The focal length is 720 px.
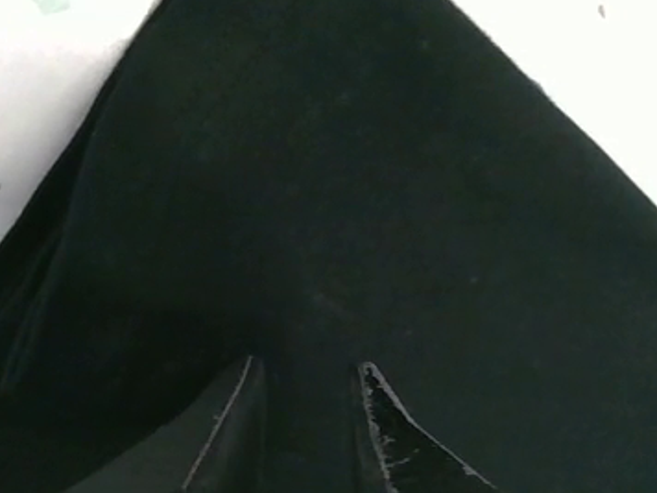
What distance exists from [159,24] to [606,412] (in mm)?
183

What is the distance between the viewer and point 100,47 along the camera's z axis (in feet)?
0.464

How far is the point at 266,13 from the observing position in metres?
0.152

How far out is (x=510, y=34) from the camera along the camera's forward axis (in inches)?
7.23

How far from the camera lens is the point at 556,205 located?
20.3cm

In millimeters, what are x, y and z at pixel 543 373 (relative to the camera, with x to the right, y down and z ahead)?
(66, 39, 218)

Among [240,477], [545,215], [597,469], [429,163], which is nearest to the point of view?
[240,477]

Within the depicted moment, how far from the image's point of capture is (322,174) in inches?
6.67

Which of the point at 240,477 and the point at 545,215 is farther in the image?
the point at 545,215

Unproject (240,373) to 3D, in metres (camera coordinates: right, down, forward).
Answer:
(-0.016, 0.023, 0.132)

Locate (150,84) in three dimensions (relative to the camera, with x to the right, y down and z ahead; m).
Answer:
(-0.036, -0.032, 0.145)

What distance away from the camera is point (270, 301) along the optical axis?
17.3cm

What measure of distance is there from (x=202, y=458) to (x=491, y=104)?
12.6 centimetres

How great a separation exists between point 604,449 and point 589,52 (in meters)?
0.131

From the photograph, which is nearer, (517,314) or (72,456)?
(72,456)

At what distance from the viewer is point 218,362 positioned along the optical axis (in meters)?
0.172

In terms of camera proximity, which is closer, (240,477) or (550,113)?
(240,477)

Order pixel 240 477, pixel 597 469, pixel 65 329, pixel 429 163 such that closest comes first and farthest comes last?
pixel 240 477, pixel 65 329, pixel 429 163, pixel 597 469

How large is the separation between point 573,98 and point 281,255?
0.310ft

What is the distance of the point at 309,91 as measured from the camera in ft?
0.530

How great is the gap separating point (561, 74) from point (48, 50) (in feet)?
0.427

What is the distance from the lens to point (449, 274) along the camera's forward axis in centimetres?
19.4

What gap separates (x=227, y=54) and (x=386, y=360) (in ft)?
0.294
